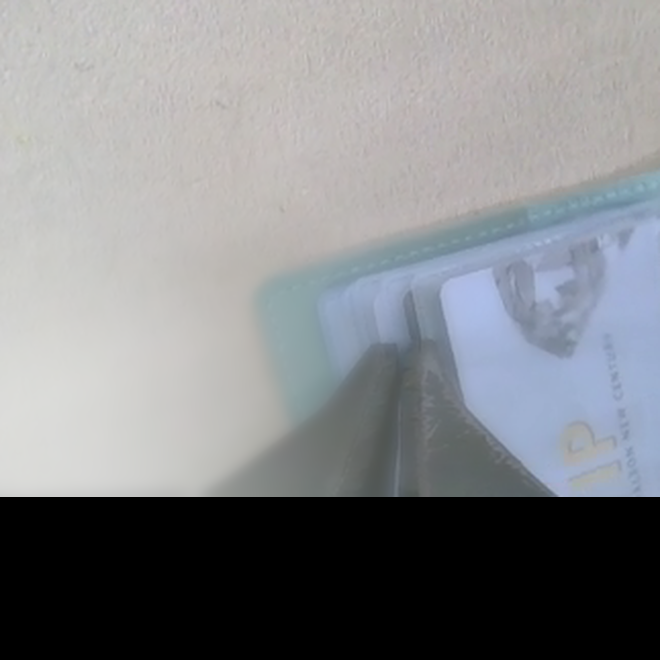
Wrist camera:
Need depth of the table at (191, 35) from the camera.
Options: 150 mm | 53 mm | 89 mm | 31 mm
150 mm
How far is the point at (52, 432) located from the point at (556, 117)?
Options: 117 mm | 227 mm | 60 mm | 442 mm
117 mm
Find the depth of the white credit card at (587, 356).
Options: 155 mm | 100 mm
155 mm
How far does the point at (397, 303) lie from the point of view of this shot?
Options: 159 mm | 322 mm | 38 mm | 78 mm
159 mm
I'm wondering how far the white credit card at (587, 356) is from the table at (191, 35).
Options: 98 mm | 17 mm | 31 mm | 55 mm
98 mm
